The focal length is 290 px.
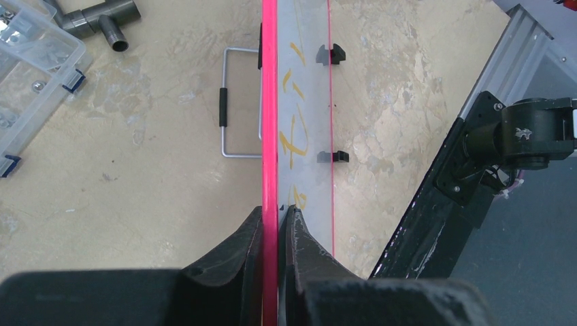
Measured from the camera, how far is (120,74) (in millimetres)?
365

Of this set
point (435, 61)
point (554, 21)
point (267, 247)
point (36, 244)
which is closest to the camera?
point (267, 247)

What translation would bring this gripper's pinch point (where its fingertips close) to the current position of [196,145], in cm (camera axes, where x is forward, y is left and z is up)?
(23.2, 11.7, 5.1)

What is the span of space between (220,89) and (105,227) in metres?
0.222

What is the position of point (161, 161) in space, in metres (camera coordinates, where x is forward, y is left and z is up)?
(0.368, 0.166, 0.006)

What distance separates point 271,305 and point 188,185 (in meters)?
0.297

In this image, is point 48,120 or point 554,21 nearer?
point 48,120

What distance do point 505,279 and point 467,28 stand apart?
43.5 cm

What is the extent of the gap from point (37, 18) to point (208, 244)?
32.7 centimetres

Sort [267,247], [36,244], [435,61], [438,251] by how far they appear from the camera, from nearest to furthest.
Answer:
[267,247] < [36,244] < [438,251] < [435,61]

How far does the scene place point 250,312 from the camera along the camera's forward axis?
93mm

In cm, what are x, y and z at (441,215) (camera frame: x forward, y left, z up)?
(45.6, -23.3, -7.9)

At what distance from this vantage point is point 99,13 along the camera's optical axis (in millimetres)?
343

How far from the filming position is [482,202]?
477 millimetres

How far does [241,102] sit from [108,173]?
188 mm

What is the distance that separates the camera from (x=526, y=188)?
505 mm

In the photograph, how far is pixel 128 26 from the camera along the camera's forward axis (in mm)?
372

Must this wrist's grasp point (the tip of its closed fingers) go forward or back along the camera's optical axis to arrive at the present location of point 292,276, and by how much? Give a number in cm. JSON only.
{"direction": "back", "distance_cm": 7.7}

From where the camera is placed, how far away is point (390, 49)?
46.7 cm

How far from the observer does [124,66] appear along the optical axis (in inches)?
14.43

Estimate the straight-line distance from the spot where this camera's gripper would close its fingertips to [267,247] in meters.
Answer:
0.038

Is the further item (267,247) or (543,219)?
(543,219)

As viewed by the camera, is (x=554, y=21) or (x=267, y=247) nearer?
(x=267, y=247)

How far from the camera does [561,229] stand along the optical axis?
51.6 centimetres

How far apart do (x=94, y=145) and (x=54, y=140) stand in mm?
43

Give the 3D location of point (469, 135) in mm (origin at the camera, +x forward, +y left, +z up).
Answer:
(457, -279, 48)

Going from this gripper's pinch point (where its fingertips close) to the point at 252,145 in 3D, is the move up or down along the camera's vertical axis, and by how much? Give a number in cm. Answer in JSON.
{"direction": "up", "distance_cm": 5.2}
